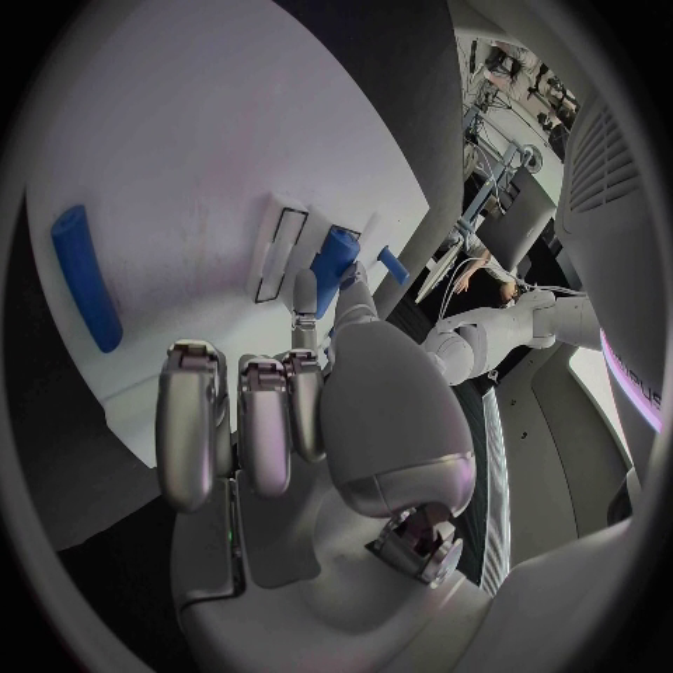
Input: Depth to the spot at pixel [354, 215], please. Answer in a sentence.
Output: Seen from the camera, the spot at pixel [354, 215] lies at a depth of 5.9 in.
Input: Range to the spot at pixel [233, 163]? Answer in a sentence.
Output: By my estimate, the spot at pixel [233, 163] is 2.5 in from the camera.
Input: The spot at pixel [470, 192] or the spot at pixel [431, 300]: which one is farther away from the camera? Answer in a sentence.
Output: Measured from the camera, the farther of the spot at pixel [470, 192] and the spot at pixel [431, 300] is the spot at pixel [431, 300].
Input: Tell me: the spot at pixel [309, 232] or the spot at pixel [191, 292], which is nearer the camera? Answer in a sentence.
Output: Comparing the spot at pixel [309, 232] with the spot at pixel [191, 292], the nearer to the camera is the spot at pixel [191, 292].
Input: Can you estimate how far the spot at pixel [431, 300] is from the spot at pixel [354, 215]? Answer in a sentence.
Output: A string stretched from the spot at pixel [354, 215] to the spot at pixel [431, 300] would measure 99.1 in.
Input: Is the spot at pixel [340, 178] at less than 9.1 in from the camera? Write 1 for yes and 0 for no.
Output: 1
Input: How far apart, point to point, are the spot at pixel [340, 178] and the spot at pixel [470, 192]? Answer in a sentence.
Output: Measured point to point, the spot at pixel [340, 178] and the spot at pixel [470, 192] are 93.1 in apart.
